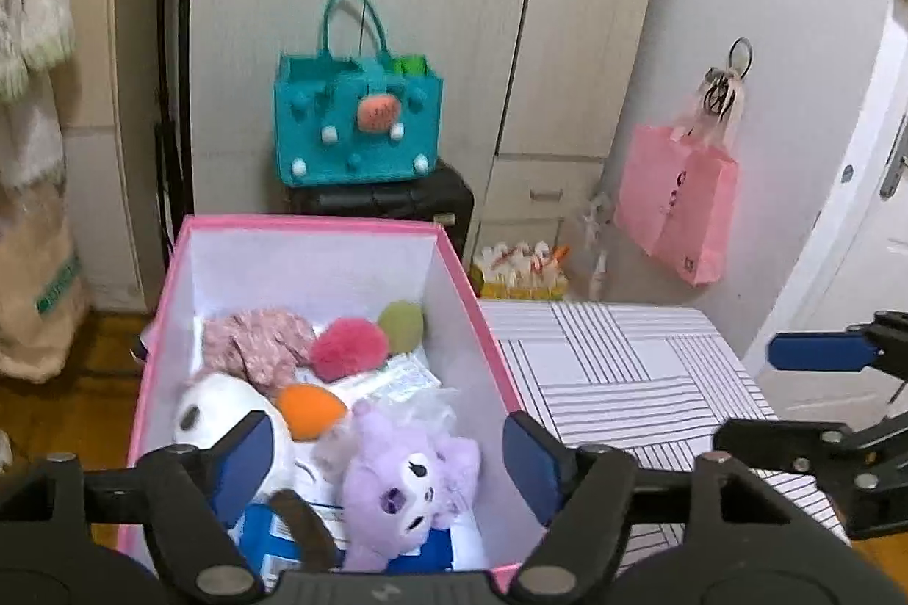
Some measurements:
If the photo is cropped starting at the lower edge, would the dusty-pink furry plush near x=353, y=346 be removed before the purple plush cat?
no
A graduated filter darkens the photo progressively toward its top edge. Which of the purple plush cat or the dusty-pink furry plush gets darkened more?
the dusty-pink furry plush
